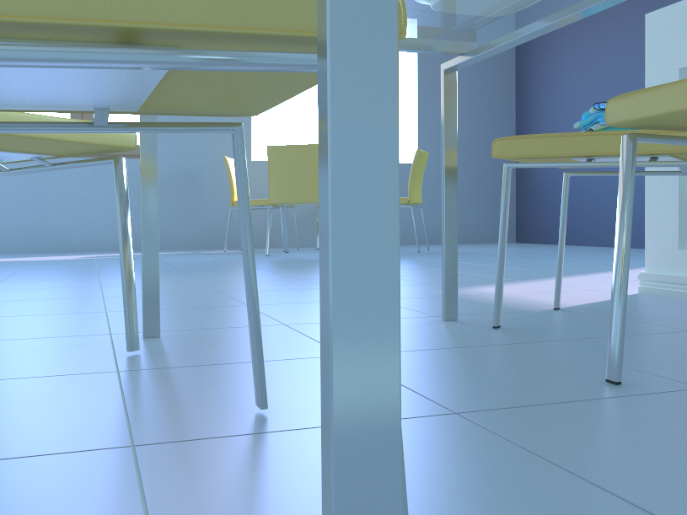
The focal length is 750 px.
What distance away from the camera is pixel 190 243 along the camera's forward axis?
5.92 meters

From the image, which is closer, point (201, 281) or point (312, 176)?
point (201, 281)

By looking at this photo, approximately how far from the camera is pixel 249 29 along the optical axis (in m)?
0.46

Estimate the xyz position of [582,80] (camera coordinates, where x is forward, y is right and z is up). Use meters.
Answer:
(5.88, 1.89, 1.40)

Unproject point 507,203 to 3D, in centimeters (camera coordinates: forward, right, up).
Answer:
(147, 32, 11)

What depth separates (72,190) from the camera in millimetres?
5614

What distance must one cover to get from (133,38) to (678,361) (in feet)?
3.21

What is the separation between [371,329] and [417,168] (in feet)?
15.9

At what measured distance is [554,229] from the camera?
20.7 feet

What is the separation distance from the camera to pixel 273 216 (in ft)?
20.1

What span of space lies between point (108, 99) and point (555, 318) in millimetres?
1215

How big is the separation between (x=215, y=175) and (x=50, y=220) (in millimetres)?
1286

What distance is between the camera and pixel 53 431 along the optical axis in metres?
0.79

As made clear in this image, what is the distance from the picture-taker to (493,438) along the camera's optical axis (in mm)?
749

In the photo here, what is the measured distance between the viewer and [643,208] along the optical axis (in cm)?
528

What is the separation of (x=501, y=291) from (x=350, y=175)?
1226 mm

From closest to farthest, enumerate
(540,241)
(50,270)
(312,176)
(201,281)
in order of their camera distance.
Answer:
(201,281), (50,270), (312,176), (540,241)

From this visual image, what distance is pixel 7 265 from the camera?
3960 millimetres

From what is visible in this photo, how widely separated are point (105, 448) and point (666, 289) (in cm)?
174

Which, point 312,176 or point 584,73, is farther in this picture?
point 584,73

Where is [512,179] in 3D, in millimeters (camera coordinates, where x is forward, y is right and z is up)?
(6833, 1551, 718)

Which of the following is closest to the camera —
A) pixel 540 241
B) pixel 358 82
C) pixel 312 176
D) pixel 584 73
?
pixel 358 82

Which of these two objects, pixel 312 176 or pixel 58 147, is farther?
pixel 312 176
